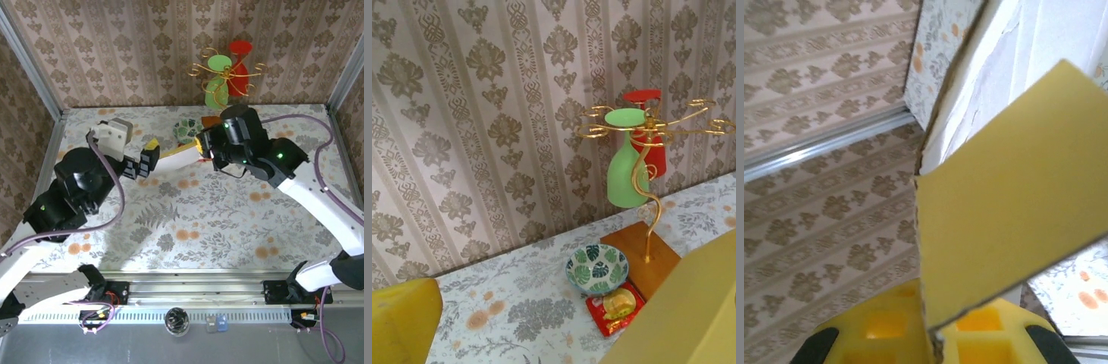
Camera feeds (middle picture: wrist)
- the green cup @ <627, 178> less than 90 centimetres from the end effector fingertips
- Yes.
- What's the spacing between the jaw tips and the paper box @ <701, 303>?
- Something like 13.4 centimetres.
